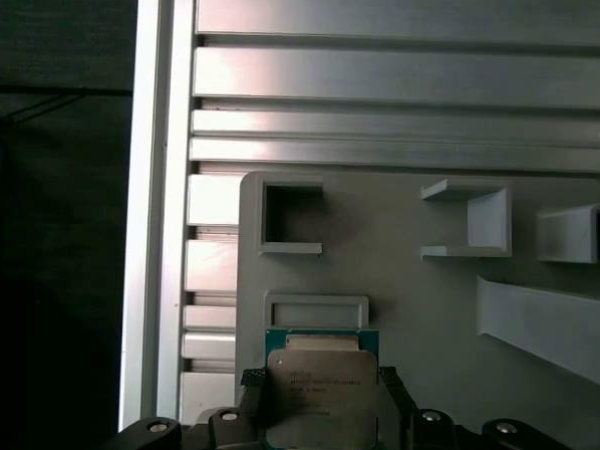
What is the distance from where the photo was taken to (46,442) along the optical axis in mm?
1068

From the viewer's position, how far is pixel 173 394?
0.237 metres

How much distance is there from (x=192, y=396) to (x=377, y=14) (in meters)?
0.260

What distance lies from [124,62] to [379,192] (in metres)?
1.127

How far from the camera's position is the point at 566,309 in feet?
0.523

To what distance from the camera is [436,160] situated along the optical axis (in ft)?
0.798

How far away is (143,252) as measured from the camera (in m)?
0.240

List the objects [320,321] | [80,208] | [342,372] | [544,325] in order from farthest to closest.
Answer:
[80,208]
[320,321]
[544,325]
[342,372]

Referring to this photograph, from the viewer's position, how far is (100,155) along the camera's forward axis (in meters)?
1.100

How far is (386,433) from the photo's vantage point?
13.0cm

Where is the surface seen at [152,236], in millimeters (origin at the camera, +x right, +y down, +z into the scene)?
(-90, 7, 242)

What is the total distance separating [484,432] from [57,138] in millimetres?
1270

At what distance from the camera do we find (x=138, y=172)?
0.242 meters

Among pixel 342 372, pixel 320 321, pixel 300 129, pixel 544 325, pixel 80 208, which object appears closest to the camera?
pixel 342 372

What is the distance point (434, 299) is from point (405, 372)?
0.149 feet

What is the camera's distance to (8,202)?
1.086m

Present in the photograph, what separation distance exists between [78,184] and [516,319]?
1162 millimetres

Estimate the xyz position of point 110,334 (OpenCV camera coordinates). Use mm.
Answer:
(-514, 299, 1070)

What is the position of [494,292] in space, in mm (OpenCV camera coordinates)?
(107, 37, 219)

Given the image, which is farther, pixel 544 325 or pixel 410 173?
pixel 410 173

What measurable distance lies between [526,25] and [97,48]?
47.03 inches

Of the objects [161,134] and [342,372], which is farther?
[161,134]

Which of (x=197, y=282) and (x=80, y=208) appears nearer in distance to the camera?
(x=197, y=282)
